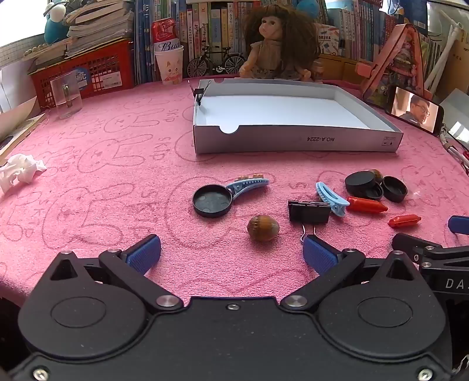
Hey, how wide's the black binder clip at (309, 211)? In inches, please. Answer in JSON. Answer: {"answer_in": 0.7}
